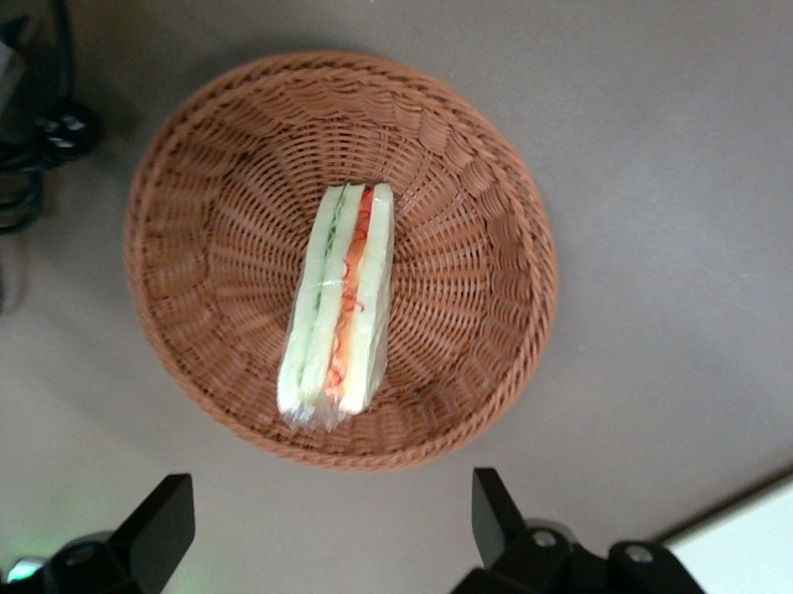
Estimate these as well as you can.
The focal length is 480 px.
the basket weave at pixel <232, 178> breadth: 28.0 cm
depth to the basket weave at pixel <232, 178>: 33.6 cm
